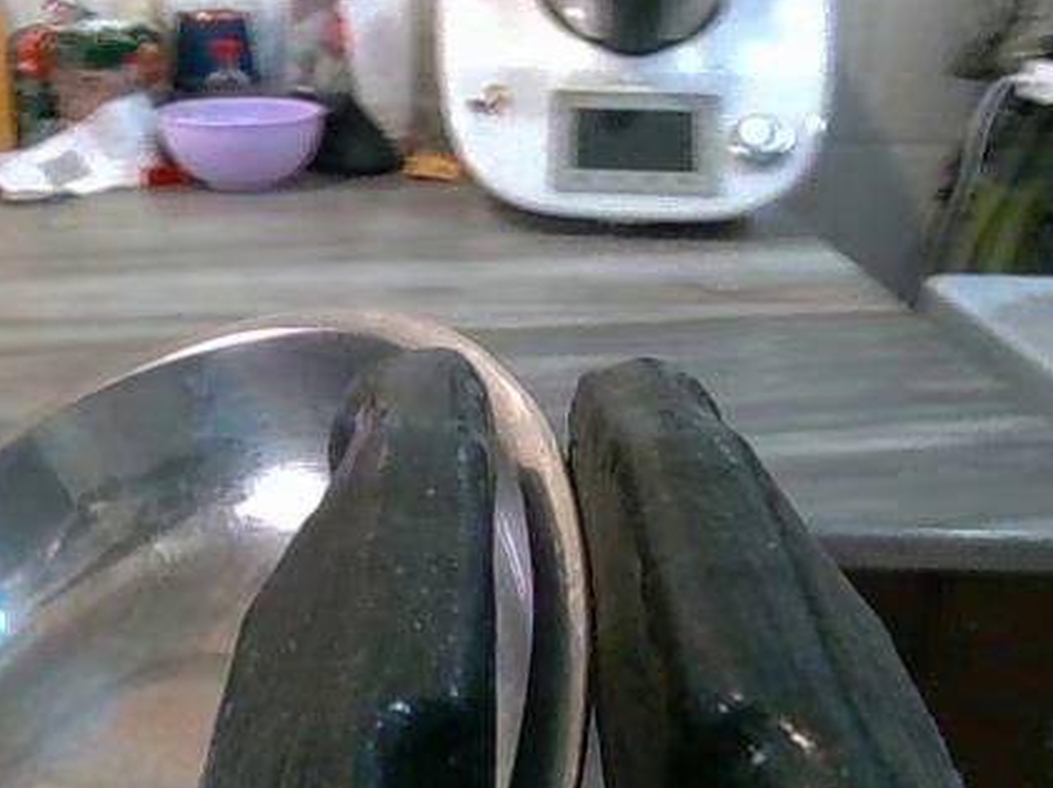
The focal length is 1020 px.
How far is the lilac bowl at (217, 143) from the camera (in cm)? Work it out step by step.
True span: about 12.8 cm
Edges: (161, 143), (318, 143)
Span in pixels = 318 - 161 = 157 px
Depth = focal length * true span / span in pixels = 1020 * 12.8 / 157 = 83.2 cm
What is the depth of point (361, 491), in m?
0.074
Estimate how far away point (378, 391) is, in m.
0.093
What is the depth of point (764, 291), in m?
0.605
